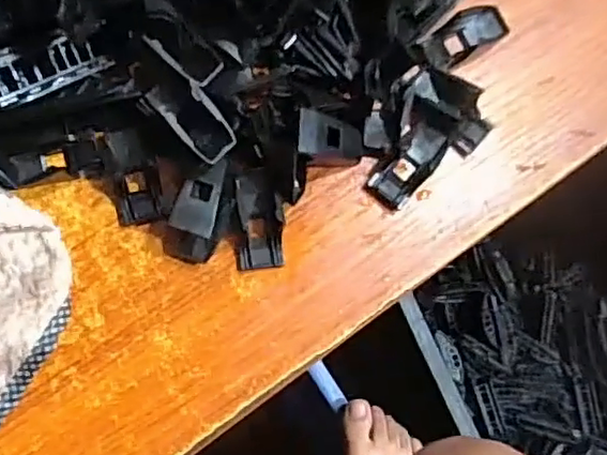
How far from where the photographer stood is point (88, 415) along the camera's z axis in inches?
9.51

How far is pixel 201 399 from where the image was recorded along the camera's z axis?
254 millimetres

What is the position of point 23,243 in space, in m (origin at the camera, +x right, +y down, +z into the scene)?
(-0.112, 0.006, 0.244)

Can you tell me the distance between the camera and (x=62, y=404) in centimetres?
24.0

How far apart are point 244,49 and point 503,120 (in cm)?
12.5

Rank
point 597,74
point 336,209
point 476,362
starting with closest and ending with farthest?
1. point 336,209
2. point 597,74
3. point 476,362

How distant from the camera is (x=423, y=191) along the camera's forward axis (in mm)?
299

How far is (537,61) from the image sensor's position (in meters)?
0.328

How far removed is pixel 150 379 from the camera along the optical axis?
0.251 metres

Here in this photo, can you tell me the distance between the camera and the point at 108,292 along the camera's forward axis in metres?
0.255

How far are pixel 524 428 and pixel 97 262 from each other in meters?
0.659

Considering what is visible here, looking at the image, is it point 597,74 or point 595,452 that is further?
point 595,452

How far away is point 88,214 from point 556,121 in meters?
0.215

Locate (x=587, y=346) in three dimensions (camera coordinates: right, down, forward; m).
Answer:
(0.331, 0.145, 0.807)

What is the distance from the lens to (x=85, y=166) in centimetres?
26.3

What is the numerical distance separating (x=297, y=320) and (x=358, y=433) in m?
0.305

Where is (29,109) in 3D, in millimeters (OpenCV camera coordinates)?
(-110, -47, 252)

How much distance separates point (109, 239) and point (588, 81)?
23.2cm

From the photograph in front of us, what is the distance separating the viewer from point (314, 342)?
0.272 m

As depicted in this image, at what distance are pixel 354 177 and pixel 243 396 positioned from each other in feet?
0.352

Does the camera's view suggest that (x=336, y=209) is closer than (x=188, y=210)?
No

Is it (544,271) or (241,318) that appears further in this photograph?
(544,271)

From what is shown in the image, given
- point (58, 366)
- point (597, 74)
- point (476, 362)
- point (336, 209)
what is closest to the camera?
point (58, 366)
